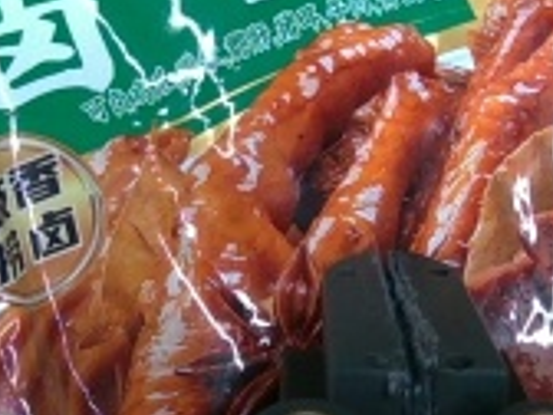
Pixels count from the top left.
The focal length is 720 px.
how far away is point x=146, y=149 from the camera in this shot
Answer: 11.1 centimeters
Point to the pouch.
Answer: x=548, y=202
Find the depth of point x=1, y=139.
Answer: 11.3 centimeters
